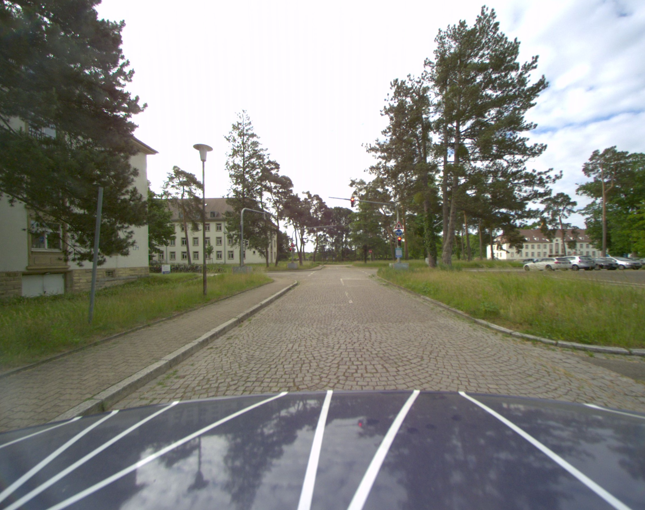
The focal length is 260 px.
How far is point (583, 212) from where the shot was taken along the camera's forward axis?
7104cm

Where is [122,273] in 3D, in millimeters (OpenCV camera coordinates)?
(-16344, 1493, 21530)

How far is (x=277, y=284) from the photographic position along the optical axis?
16.8 meters

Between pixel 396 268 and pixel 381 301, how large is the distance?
41.3 ft

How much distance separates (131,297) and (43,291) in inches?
488

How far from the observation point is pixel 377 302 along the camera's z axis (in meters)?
9.64

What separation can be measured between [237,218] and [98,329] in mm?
33240

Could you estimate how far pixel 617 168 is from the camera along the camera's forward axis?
48.1 m

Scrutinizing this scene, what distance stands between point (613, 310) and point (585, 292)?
1.47 metres

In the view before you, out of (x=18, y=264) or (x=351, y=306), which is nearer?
(x=351, y=306)

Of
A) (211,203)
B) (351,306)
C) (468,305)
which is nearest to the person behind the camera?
(468,305)

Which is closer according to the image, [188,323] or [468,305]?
[188,323]

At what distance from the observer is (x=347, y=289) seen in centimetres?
1359

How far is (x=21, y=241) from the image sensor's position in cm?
1494

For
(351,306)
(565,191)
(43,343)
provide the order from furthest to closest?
1. (565,191)
2. (351,306)
3. (43,343)

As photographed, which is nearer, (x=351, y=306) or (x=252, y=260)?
(x=351, y=306)

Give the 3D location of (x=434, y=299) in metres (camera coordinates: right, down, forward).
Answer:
(4.27, 1.70, 9.57)

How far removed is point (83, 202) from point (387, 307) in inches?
456

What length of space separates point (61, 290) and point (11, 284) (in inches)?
117

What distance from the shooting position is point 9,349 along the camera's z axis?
392 centimetres

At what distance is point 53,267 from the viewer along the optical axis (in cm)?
1640

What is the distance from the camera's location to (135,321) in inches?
242

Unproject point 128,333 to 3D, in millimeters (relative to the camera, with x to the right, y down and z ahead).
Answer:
(-4074, 1651, 5510)
